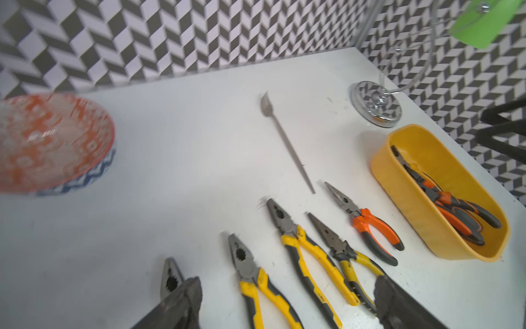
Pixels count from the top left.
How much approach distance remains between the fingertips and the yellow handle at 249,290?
Roughly 71mm ahead of the tips.
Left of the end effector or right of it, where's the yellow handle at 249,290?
Left, judging by the image.
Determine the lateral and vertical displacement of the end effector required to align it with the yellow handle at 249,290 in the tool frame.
Go 35mm to the left and 116mm down.
